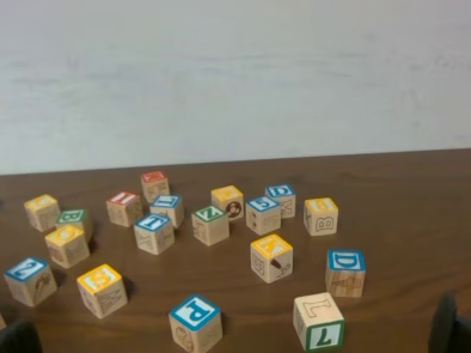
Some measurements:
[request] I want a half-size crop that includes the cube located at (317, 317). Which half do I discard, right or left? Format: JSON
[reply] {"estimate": "left"}
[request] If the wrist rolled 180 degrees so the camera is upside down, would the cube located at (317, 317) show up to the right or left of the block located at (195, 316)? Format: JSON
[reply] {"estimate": "left"}
